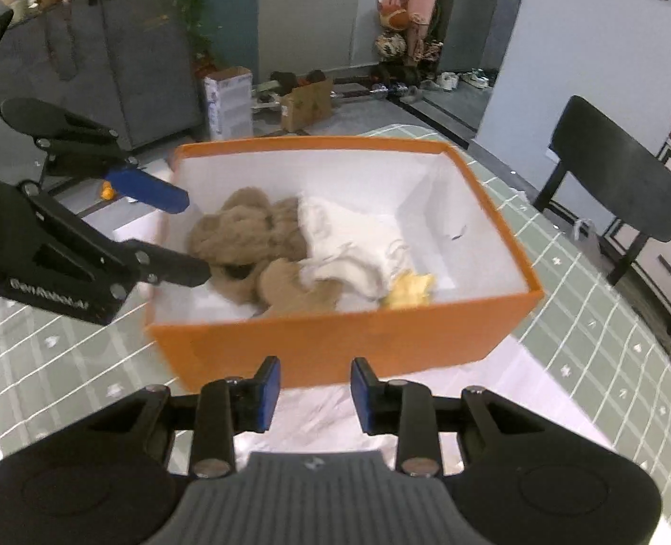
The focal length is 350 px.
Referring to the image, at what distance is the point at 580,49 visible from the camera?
1.08 meters

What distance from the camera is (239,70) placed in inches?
58.46

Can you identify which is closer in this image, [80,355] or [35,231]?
[35,231]

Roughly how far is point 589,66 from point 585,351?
153.3cm

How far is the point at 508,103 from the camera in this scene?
158.6 cm

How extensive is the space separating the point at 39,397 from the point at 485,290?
45.4 cm

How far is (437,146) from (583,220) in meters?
0.43

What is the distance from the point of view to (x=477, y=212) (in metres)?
0.33

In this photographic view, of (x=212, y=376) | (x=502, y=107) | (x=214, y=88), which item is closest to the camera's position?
(x=212, y=376)

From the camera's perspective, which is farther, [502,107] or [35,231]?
[502,107]

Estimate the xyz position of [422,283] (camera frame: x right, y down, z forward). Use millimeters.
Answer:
(87, 10, 349)

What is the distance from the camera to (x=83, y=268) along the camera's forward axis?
0.11 m

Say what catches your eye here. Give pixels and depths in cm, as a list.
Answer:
- green checked cloth [584,332]: 37.1 cm
- orange box [323,341]: 23.1 cm
- brown plush toy [242,237]: 33.1 cm

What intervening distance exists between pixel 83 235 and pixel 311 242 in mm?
217

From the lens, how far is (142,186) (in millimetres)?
186

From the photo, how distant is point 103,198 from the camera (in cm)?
138.1

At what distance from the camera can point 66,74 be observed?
3.169 ft

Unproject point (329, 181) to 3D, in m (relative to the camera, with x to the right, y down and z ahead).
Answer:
(-0.006, -0.098, 0.379)
